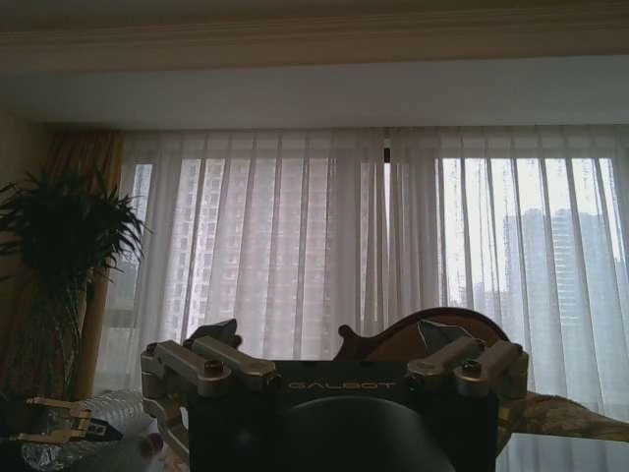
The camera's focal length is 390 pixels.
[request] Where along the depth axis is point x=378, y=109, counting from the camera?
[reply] Point x=378, y=109 sits about 231.8cm away.
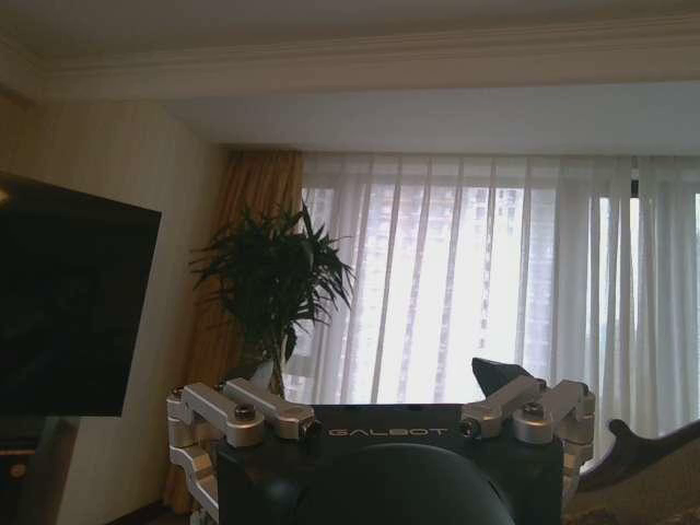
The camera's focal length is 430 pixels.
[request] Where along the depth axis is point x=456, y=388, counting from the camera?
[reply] Point x=456, y=388 sits about 235.2cm away.
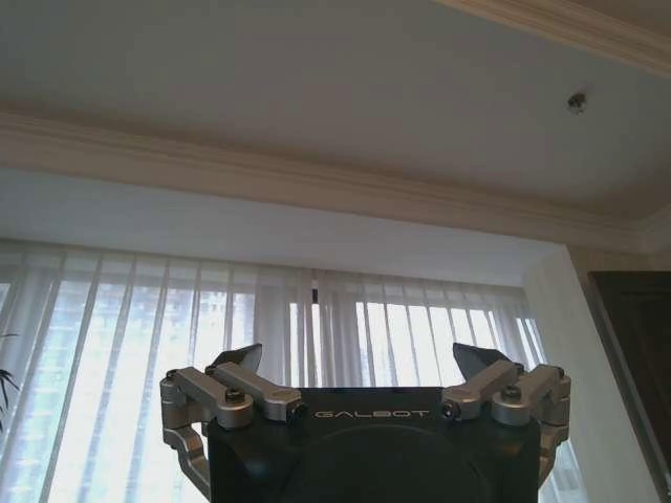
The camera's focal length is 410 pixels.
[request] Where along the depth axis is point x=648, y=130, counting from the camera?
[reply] Point x=648, y=130 sits about 196.8cm away.
